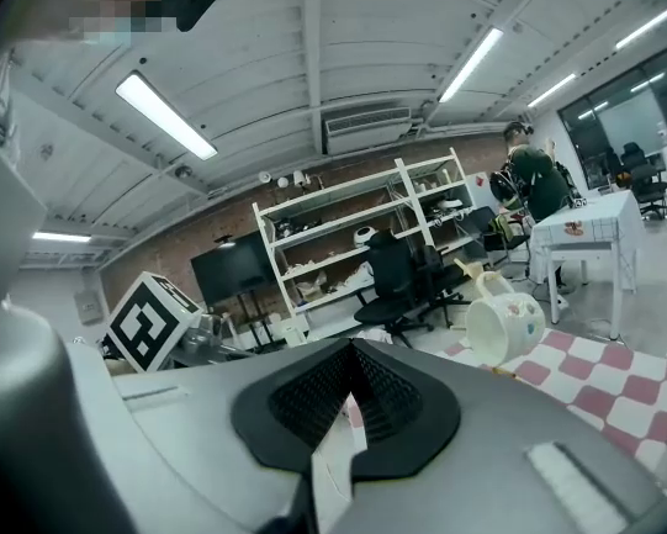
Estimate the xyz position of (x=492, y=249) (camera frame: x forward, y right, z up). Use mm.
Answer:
(1915, 2061, 193)

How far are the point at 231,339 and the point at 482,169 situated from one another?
220.07 inches

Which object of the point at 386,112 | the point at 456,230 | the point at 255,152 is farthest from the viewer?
the point at 456,230

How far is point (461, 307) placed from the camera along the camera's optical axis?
178.8 cm

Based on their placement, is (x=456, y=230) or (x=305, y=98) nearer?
(x=305, y=98)

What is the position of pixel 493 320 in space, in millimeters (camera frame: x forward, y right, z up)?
(188, 205, -74)

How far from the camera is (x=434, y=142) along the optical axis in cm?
274.0

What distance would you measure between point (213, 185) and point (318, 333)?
9.593ft

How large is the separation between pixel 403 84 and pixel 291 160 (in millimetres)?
2106

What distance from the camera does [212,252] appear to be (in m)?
2.378

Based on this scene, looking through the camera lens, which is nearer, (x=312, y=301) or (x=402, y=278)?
(x=402, y=278)

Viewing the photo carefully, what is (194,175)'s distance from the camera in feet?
7.519

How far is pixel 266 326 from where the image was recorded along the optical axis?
2616mm

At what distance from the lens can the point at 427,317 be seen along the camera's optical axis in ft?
6.495

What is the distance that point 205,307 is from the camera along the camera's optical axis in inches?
99.09

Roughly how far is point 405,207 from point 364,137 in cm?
124.7

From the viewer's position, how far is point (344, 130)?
6.684 feet

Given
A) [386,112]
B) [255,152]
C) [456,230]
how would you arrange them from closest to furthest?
1. [386,112]
2. [255,152]
3. [456,230]

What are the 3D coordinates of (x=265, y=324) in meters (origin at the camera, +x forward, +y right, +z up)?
(2.589, -0.975, -0.833)

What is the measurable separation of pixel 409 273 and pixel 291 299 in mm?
1733

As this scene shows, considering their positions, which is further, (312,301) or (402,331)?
(312,301)

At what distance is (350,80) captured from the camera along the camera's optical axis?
1.507m

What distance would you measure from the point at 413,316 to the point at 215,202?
11.028 feet
